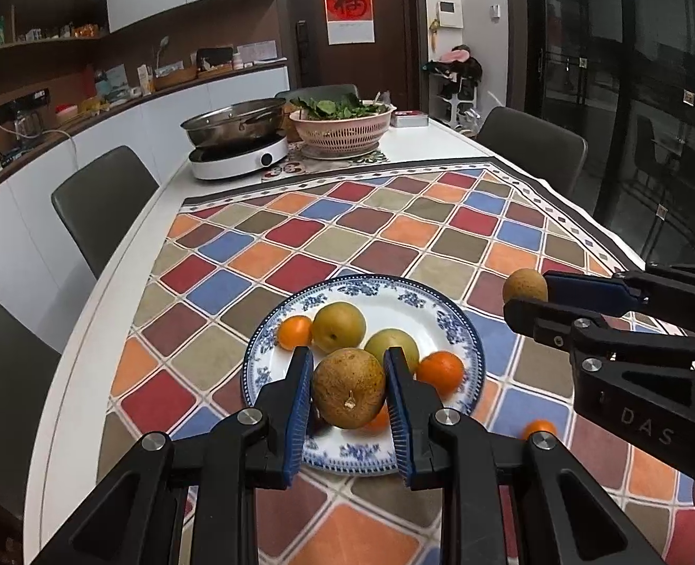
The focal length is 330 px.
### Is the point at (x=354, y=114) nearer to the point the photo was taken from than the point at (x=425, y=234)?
No.

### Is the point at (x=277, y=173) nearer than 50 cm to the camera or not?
No.

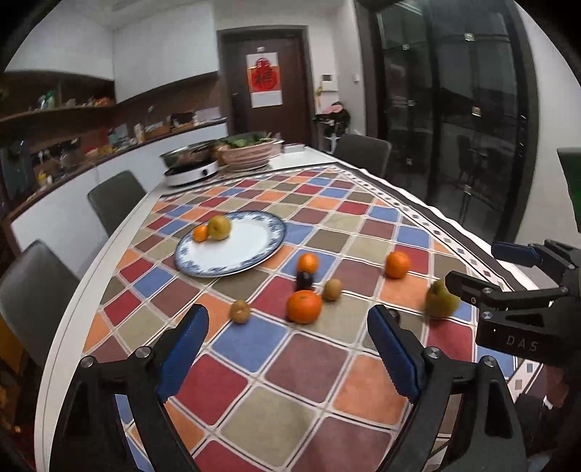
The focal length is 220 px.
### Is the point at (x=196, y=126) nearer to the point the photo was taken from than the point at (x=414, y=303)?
No.

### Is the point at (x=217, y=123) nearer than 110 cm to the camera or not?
No.

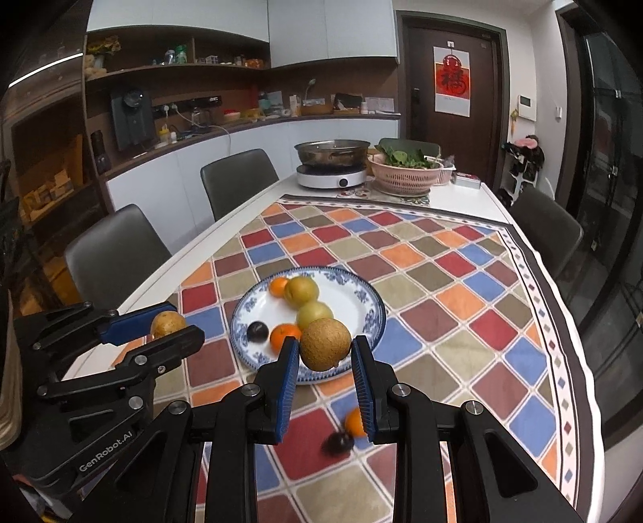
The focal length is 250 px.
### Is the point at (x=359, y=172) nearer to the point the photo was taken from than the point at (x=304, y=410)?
No.

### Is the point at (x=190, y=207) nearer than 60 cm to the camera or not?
No.

